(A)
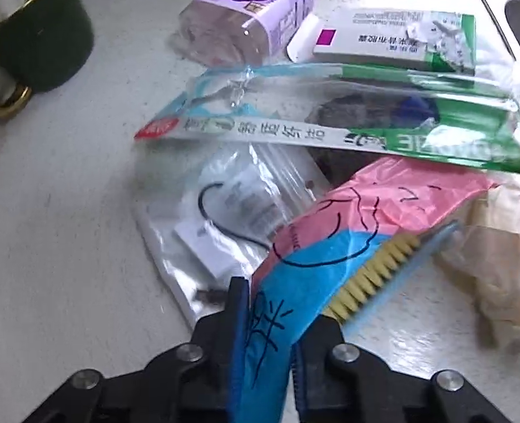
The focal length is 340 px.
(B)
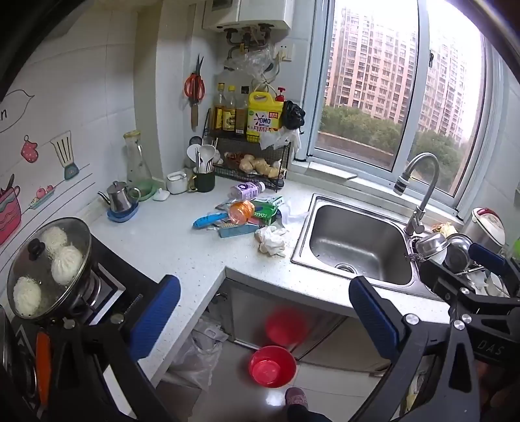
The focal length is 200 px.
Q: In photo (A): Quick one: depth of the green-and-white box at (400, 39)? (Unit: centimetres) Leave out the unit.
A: 20.5
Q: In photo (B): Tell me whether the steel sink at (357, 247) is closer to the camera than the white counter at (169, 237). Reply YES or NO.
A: NO.
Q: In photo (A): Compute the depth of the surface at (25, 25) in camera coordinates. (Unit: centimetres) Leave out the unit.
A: 17.7
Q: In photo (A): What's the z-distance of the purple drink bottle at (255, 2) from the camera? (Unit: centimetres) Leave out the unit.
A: 20.3
